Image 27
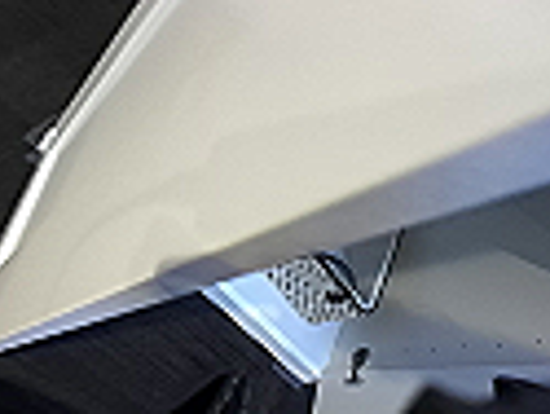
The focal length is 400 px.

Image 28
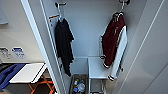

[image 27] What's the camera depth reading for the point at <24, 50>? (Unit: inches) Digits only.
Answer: 31.2
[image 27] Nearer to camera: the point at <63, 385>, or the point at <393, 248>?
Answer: point at <63, 385>
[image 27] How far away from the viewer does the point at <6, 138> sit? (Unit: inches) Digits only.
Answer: 28.5
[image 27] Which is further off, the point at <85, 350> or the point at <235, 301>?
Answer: point at <235, 301>
